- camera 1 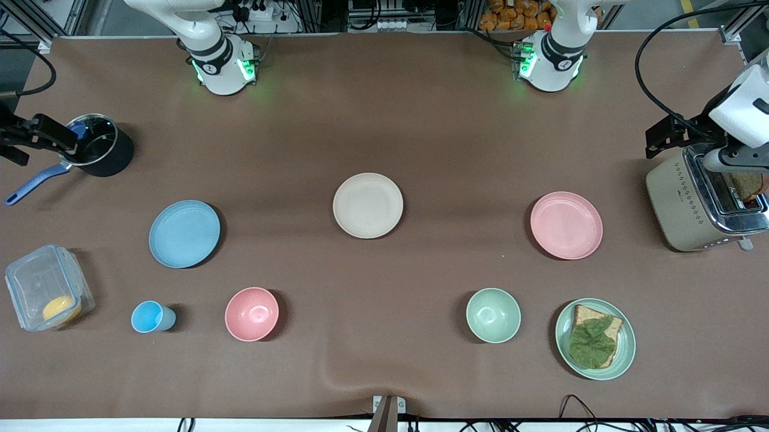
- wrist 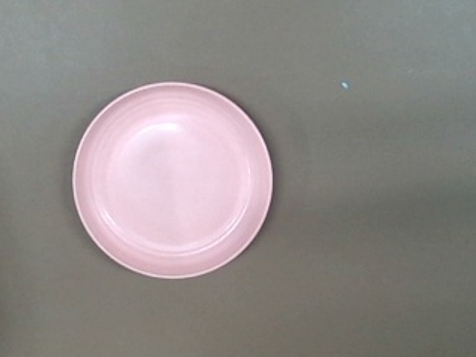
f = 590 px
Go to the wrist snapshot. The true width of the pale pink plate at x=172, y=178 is 20.2 centimetres.
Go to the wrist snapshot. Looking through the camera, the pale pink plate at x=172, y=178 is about 60.2 centimetres away.
